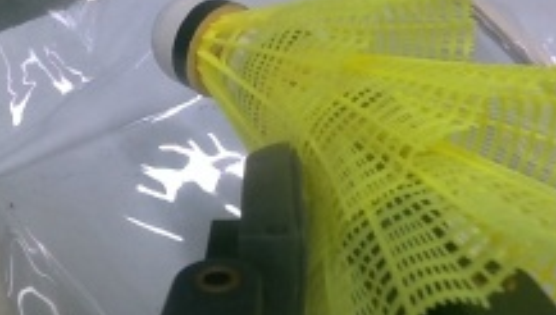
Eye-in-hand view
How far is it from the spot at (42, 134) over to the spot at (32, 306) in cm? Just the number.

7.3

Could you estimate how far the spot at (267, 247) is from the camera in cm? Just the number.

7.4

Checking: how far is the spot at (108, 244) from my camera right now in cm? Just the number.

20.6

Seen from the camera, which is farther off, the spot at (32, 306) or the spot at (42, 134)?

spot at (42, 134)

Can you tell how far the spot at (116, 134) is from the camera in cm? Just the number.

23.0

